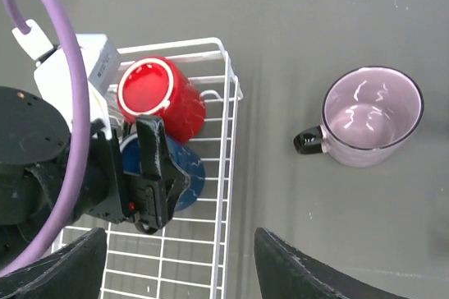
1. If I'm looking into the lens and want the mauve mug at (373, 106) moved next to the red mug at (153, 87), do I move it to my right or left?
right
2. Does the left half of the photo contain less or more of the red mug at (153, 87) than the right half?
more
